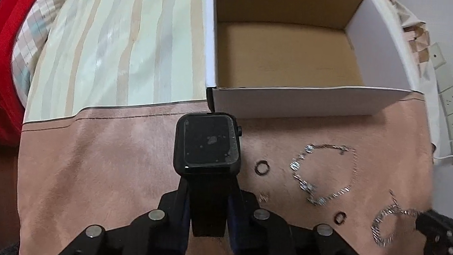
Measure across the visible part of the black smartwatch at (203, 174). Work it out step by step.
True size ~ 2.6 cm
Edge pixels: (179, 174), (236, 174)
Size in pixels = 236 - 179 = 57 px
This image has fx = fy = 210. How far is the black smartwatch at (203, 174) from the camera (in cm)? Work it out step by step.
Depth = focal length * true size / size in pixels = 210 * 2.6 / 57 = 9.6 cm
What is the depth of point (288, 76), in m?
0.20
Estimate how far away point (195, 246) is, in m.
0.16
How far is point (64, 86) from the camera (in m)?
0.22
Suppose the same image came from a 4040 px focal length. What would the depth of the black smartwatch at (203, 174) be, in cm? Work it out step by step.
Depth = focal length * true size / size in pixels = 4040 * 2.6 / 57 = 184.3 cm
